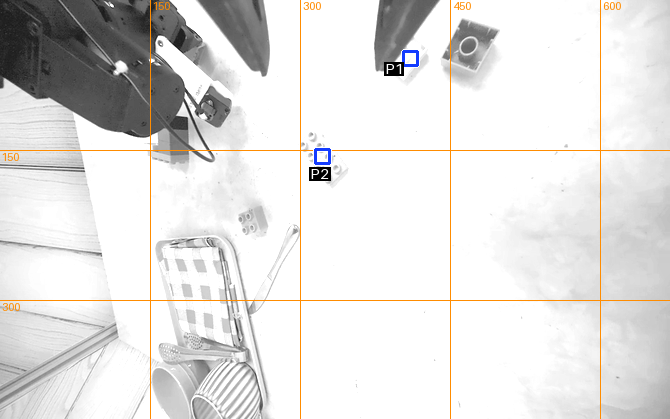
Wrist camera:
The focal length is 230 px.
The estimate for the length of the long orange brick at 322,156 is 61 mm.
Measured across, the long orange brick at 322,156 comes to 32 mm.
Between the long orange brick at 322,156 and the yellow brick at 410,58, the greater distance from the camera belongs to the long orange brick.
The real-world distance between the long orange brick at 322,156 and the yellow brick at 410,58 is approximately 128 mm.
